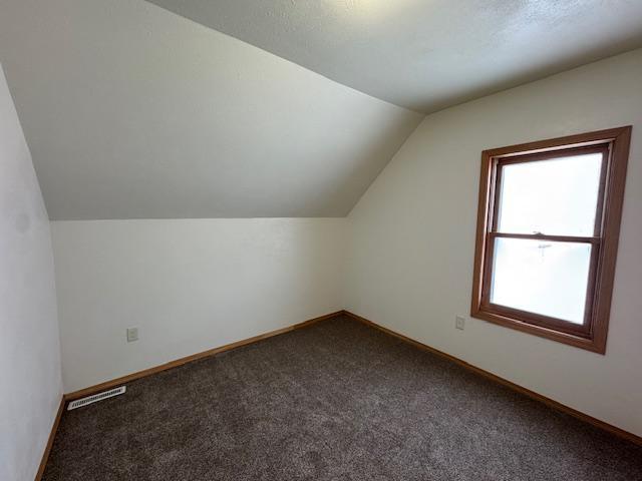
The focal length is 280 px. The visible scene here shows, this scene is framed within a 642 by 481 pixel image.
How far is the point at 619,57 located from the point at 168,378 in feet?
12.4

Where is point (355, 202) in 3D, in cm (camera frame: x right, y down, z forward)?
(43, -47, 348)

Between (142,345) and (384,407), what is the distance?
1979 millimetres

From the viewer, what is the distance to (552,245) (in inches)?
80.4

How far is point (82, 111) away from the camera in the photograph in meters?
1.46

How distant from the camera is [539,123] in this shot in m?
1.96

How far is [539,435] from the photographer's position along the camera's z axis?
1.74m

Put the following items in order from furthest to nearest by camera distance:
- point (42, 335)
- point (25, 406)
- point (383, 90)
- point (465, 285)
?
point (465, 285), point (383, 90), point (42, 335), point (25, 406)

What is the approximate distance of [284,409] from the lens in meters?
1.95

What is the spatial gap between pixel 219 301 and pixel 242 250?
0.54 metres

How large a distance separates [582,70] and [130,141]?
9.41 ft

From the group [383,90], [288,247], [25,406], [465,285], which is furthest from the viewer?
[288,247]

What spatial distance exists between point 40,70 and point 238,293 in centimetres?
208

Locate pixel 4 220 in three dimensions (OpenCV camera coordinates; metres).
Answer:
(-1.42, -0.09, 1.25)

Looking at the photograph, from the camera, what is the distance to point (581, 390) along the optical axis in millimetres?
1869

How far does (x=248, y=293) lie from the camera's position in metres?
2.90

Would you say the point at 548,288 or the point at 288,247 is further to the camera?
the point at 288,247

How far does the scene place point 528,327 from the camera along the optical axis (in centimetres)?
209

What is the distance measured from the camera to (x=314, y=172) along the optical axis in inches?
105

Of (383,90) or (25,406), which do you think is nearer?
(25,406)

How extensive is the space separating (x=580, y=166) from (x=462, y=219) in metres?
0.82

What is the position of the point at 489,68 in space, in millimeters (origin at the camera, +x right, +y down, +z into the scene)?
(1084, -1110, 1800)

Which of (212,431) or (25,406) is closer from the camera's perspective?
(25,406)
